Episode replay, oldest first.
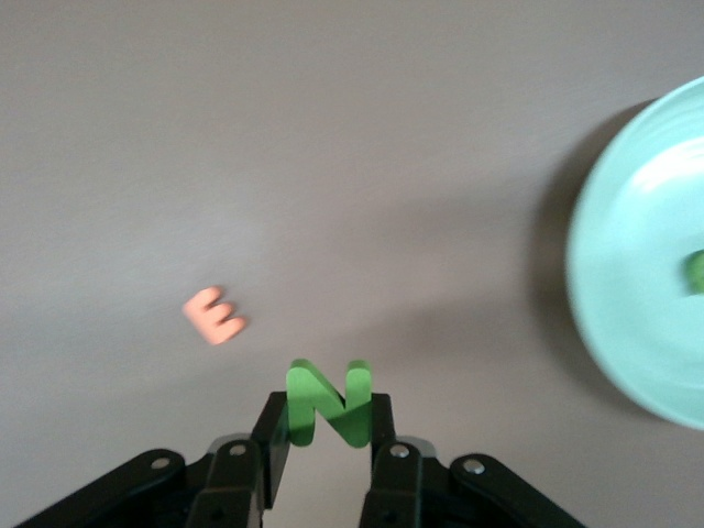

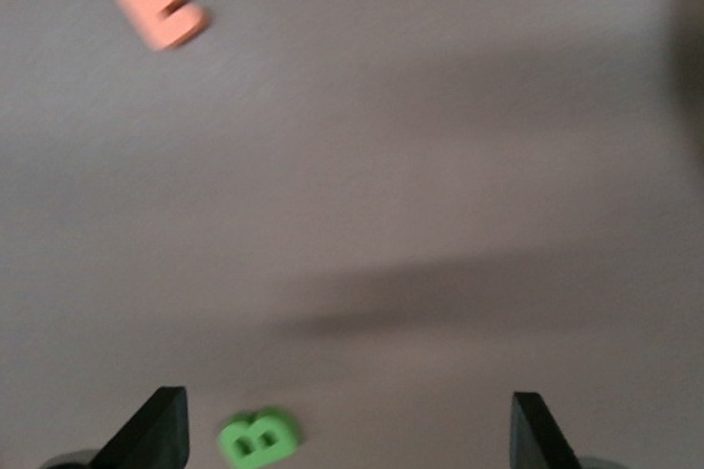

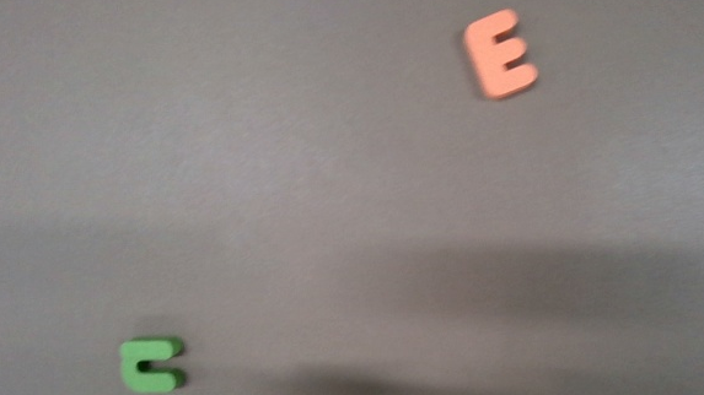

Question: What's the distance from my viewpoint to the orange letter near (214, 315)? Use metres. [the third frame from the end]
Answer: 0.253 m.

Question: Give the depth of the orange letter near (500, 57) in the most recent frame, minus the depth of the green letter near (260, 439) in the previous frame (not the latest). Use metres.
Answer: -0.051 m.

